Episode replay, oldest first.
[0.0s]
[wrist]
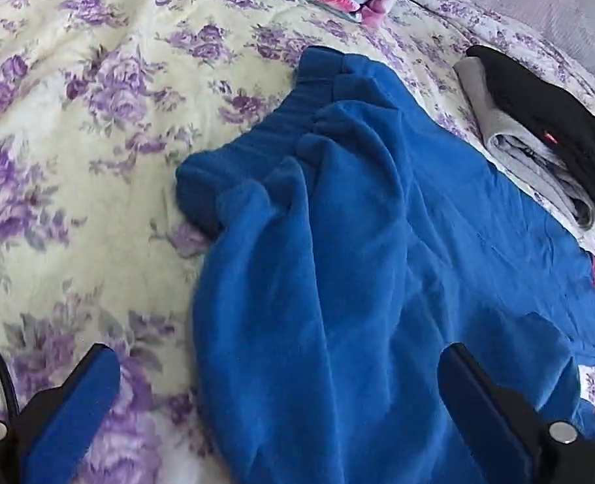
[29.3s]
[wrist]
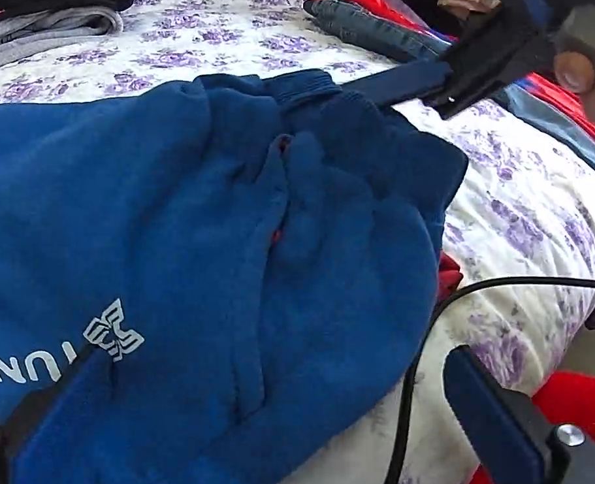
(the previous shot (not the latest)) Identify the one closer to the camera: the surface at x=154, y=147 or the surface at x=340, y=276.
the surface at x=340, y=276

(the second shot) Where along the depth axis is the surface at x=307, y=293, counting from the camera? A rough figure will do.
0.12 meters

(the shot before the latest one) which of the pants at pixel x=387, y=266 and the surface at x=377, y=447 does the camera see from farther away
the pants at pixel x=387, y=266

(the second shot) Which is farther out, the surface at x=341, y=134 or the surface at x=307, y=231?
the surface at x=341, y=134

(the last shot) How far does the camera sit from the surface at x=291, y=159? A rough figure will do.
0.15 meters

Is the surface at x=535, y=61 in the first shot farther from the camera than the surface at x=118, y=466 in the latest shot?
yes

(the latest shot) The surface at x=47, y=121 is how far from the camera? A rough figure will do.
0.15 meters

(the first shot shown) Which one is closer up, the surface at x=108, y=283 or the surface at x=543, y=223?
the surface at x=108, y=283

